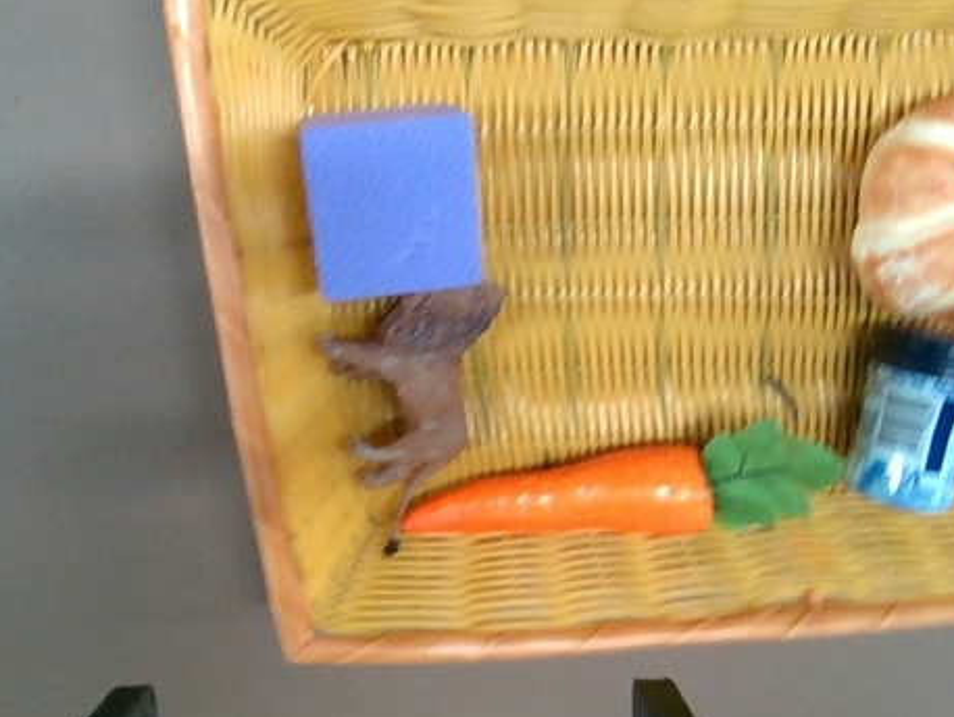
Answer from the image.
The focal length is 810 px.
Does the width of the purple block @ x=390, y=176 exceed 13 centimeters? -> No.
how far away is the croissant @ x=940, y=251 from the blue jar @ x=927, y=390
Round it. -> About 6 centimeters.
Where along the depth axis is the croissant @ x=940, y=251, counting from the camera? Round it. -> About 32 centimeters.
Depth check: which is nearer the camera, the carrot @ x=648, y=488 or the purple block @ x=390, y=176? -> The purple block.
